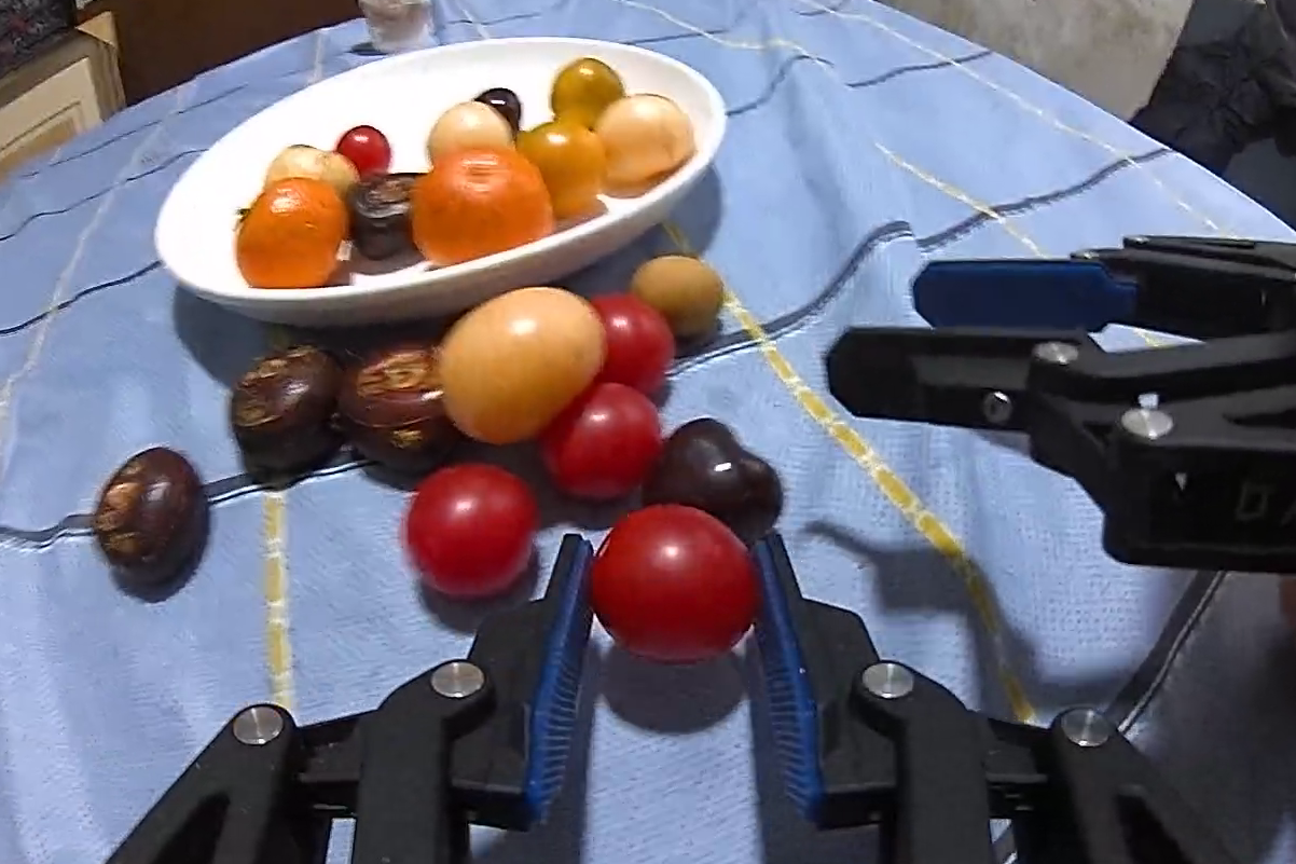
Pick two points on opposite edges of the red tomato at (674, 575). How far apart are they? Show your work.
Actual span ≈ 2.7 cm
Edge pixels: (674, 506), (674, 662)
Span in pixels = 662 - 506 = 156 px
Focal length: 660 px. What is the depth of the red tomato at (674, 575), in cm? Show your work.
Distance from the camera = focal length * actual span / span in pixels = 660 * 2.7 / 156 = 11.4 cm
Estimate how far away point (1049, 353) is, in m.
0.094
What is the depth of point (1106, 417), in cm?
8.1
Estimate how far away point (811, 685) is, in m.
0.079
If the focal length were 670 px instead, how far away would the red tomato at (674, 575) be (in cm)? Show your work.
Distance from the camera = focal length * actual span / span in pixels = 670 * 2.7 / 156 = 11.6 cm
